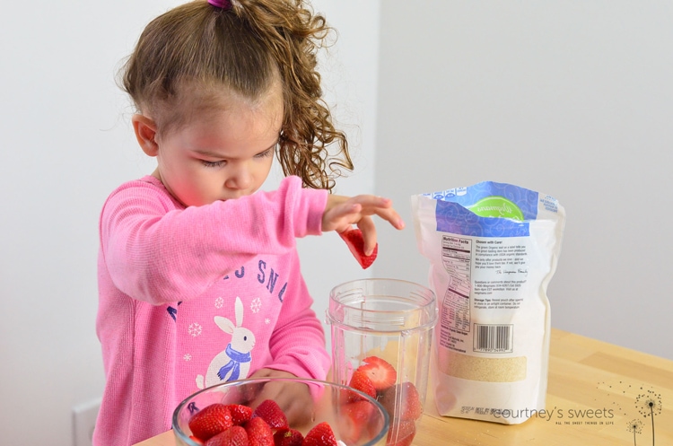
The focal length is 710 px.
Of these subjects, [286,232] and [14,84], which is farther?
[14,84]

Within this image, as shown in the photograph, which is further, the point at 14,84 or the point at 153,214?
the point at 14,84

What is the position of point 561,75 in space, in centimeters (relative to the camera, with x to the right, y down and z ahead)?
(52, -34, 165)

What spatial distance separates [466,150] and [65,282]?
1.03m

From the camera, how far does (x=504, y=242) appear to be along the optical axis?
715mm

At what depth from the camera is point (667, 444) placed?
2.41 feet

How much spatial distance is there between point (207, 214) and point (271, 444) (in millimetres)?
196

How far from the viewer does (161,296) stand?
2.10 ft

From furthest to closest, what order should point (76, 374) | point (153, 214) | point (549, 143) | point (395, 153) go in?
point (395, 153) > point (549, 143) > point (76, 374) > point (153, 214)

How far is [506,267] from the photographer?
0.72 m

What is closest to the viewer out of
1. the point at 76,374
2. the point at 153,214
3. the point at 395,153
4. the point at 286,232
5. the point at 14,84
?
the point at 286,232

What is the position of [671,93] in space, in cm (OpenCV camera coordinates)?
(70, -27, 149)

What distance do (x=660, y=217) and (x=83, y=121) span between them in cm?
120

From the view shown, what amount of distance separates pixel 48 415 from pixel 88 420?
0.09 metres

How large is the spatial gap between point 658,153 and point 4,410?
1385 mm

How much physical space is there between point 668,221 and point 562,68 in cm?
42

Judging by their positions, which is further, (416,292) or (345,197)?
(416,292)

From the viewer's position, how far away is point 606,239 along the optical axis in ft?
5.35

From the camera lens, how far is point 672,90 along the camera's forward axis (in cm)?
149

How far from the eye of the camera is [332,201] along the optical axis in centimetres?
59

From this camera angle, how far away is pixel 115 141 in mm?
1335

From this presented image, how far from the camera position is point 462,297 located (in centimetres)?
74

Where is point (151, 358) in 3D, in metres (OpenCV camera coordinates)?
(-0.22, 0.16, 0.86)
